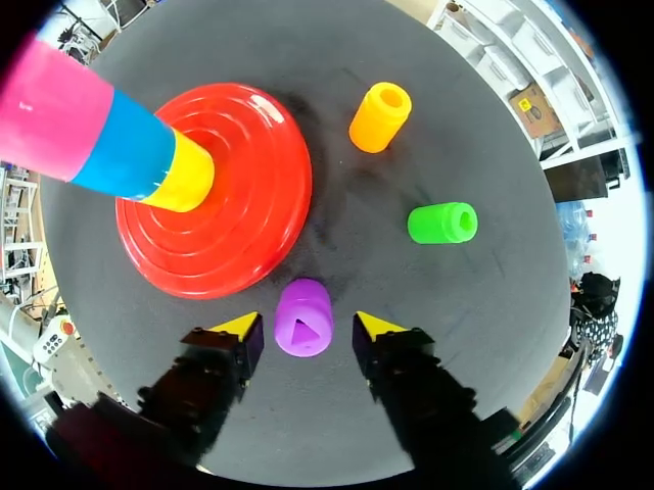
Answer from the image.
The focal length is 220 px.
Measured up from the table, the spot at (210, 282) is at 23mm.
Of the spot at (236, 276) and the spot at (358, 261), the spot at (358, 261) is lower.
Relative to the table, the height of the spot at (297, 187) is 20mm.
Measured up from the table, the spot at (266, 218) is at 21mm.
